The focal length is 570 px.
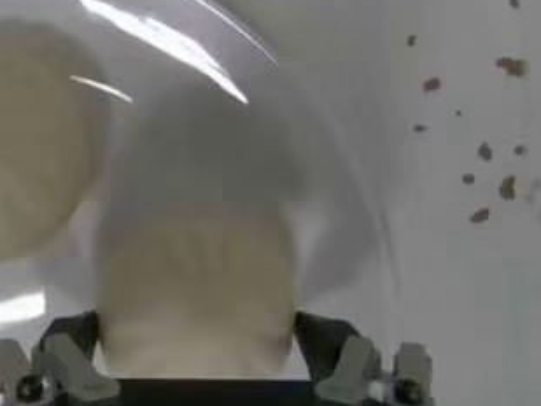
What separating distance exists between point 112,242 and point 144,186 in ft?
0.089

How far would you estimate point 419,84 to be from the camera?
274 mm

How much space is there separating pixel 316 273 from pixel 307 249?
11 mm

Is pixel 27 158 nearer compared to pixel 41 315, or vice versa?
pixel 27 158

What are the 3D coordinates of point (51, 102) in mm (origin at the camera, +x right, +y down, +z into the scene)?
(-84, -39, 208)

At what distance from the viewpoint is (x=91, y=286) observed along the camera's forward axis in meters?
0.232

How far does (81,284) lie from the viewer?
0.231 m

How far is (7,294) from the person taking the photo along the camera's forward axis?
0.729ft

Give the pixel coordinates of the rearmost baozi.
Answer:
[193,291]

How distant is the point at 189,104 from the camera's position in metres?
0.228

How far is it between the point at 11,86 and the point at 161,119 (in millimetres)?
60

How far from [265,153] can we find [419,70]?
0.289 ft

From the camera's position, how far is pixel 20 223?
20.4 centimetres

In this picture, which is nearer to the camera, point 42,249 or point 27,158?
point 27,158

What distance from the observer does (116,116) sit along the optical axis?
8.87 inches

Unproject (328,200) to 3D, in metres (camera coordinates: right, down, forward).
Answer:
(0.022, -0.001, 0.240)

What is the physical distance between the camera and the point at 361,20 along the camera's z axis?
26.5cm

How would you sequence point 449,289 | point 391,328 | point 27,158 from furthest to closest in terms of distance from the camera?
point 449,289 > point 391,328 > point 27,158
